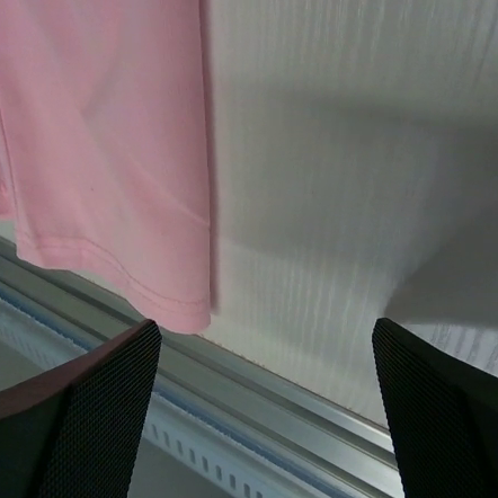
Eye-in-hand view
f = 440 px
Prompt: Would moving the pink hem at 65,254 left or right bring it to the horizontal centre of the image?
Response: right

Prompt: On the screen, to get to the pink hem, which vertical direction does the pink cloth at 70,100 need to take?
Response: down

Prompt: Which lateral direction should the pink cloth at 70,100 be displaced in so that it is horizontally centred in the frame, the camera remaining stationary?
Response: right

